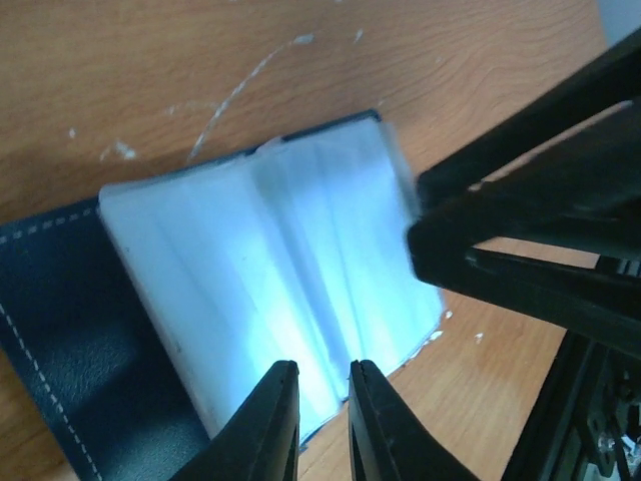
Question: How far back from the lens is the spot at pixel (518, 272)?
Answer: 0.09 m

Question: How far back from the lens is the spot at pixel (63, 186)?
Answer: 0.10 m

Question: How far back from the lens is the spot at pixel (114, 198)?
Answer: 0.10 m

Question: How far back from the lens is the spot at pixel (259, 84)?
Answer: 0.15 m

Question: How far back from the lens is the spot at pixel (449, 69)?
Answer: 0.23 m

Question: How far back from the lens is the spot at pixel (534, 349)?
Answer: 0.27 m

